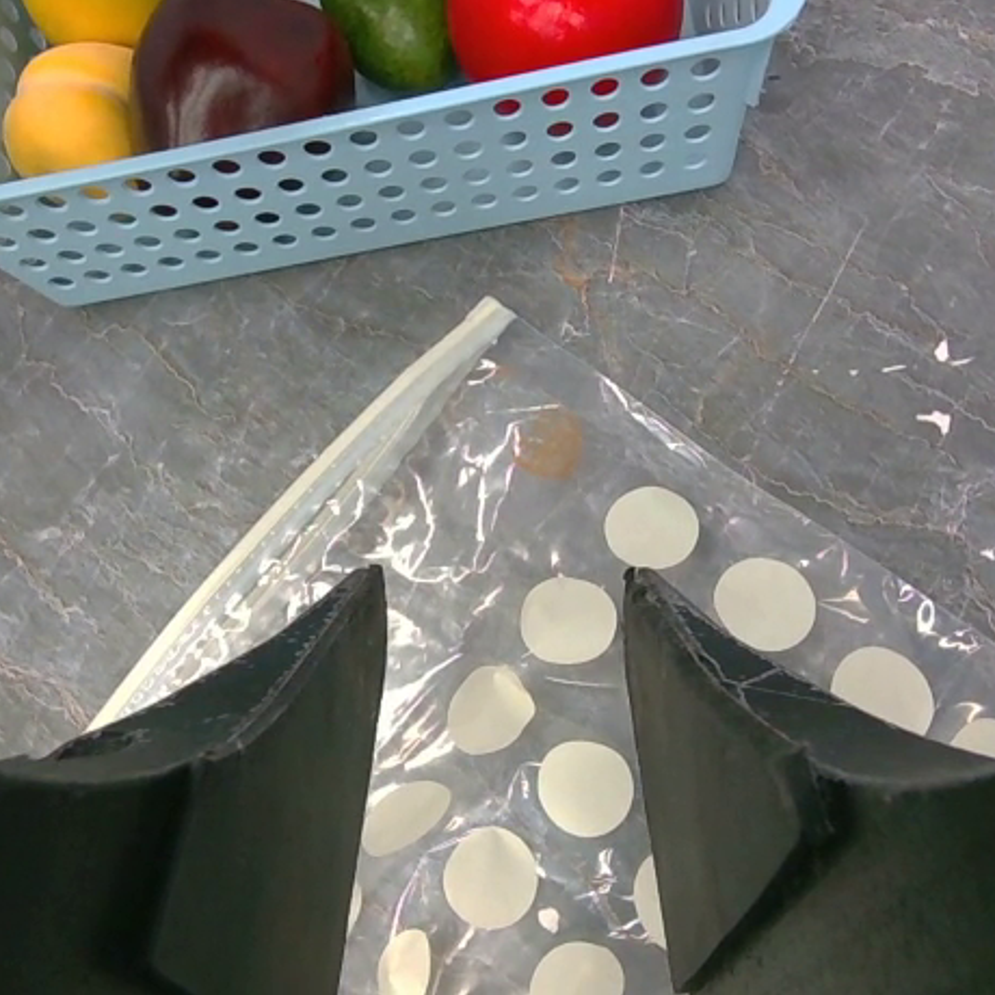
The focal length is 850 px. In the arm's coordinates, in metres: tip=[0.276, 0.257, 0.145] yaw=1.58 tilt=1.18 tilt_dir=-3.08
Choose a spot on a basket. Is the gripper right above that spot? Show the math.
Basket: at (634, 124)
Spot straight below the gripper: (556, 643)
Gap right in the image ≈ 0.031 m
Gap up in the image ≈ 0.158 m
Image right, in the arm's axes = (cos(yaw), sin(yaw)) = (cos(1.58), sin(1.58)) = (-0.009, 1.000)
Image up, in the arm's axes = (-sin(yaw), cos(yaw)) = (-1.000, -0.009)
Move = gap right × image right + gap up × image up = 0.031 × (-0.009, 1.000) + 0.158 × (-1.000, -0.009) = (-0.158, 0.030) m
New position = tip + move = (0.276, 0.257) + (-0.158, 0.030) = (0.118, 0.287) m
Length of the move = √((-0.158)² + 0.030²) = 0.161 m
Lined up (within 0.02 m)? 0.161 ≥ 0.02, so no
